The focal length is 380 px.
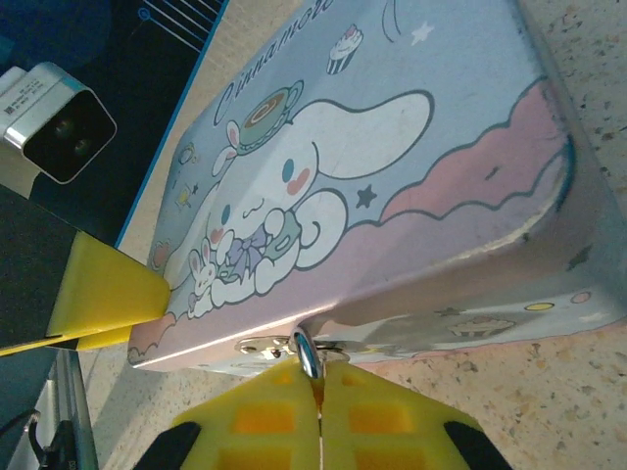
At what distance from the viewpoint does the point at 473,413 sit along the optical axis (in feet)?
0.404

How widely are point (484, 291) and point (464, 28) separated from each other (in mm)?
54

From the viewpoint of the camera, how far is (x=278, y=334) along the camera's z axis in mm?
101

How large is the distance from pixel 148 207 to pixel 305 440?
0.519 meters

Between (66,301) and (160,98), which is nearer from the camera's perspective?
(66,301)

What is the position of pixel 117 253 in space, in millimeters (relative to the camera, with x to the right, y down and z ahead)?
(-70, 5, 135)

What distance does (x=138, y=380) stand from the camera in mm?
336

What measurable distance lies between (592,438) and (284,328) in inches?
3.38

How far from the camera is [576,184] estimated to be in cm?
5.6

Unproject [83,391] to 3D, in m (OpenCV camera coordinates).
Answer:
(-0.273, 0.180, 0.449)

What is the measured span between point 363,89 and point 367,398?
7.3cm

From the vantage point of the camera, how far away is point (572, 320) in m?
0.095

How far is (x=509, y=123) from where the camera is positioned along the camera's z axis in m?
0.063

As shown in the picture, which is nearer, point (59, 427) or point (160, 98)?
point (59, 427)

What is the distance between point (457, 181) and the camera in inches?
2.64

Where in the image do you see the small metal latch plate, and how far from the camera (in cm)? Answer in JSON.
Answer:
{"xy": [266, 345], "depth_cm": 11.0}

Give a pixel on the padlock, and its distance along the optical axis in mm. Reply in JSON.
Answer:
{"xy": [306, 354], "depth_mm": 85}

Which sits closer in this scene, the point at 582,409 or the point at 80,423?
the point at 582,409

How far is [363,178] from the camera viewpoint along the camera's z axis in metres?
0.086
